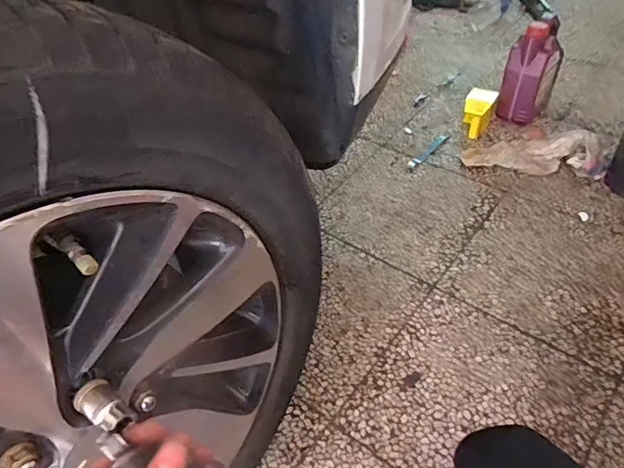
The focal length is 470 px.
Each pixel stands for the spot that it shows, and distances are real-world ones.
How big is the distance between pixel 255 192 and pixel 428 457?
0.624 m

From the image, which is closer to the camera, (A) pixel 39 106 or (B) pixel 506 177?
(A) pixel 39 106

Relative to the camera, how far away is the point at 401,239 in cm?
114.8

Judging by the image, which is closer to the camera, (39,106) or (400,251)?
(39,106)

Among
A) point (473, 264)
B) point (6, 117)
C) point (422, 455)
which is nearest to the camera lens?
point (6, 117)

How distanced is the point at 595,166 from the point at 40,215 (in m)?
1.314

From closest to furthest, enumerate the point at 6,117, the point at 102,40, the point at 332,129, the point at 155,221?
the point at 6,117 → the point at 102,40 → the point at 155,221 → the point at 332,129

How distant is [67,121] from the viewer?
25.8 cm

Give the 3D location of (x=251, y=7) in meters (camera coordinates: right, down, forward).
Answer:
(-0.069, -0.253, 0.545)

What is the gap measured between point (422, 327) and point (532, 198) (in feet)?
1.609

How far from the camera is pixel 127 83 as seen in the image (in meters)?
0.283

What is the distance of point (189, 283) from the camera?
43.5cm

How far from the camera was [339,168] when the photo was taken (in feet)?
4.367

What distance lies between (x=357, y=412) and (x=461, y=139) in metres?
0.877

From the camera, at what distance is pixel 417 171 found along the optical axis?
4.295ft

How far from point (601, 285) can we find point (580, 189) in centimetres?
31.6

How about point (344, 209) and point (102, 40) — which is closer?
point (102, 40)

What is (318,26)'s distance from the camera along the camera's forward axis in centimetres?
50.0

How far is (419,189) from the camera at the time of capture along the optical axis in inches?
49.77

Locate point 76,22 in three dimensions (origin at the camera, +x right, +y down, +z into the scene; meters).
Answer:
(-0.129, -0.115, 0.264)

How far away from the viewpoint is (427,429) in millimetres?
829

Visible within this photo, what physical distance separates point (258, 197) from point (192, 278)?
99 mm

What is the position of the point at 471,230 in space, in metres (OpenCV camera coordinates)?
(0.390, -0.006, 1.152)
